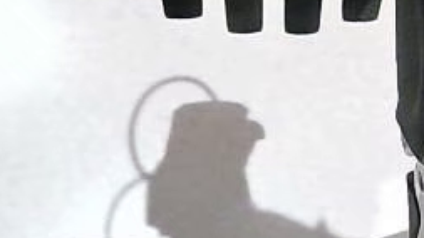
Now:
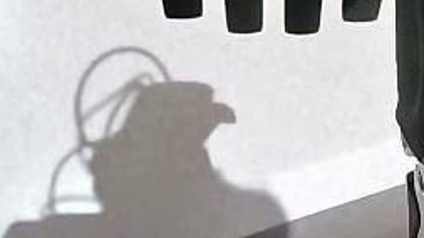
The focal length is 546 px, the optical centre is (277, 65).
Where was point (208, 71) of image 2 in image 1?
[262, 93]
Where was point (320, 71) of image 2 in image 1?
[377, 92]
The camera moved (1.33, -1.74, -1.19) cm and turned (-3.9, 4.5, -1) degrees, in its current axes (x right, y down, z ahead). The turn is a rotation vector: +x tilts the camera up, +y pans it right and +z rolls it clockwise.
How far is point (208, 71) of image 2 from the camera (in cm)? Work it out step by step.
In image 1: (262, 93)
Lens distortion: small
With the camera's turn undone = (262, 93) rotated by (3.9, -4.5, 1) degrees = (219, 55)
Parallax in y = 55 - 71 = -16 px
Pixels from centre = 55 - 65 = -10 px
Depth = (focal length * move down - pixels from centre * move ahead) / parallax = (546 * (-1.74) - (-10) * (-1.19)) / (-16) = (-950.04 - 11.9) / (-16) = -961.94 / (-16) = 60.1 cm
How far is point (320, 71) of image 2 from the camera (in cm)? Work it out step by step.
In image 1: (377, 92)
Lens distortion: small
With the camera's turn undone = (377, 92) rotated by (3.9, -4.5, 1) degrees = (333, 56)
Parallax in y = 56 - 71 = -15 px
Pixels from centre = 56 - 65 = -9 px
Depth = (focal length * move down - pixels from centre * move ahead) / parallax = (546 * (-1.74) - (-9) * (-1.19)) / (-15) = (-950.04 - 10.71) / (-15) = -960.75 / (-15) = 64.0 cm
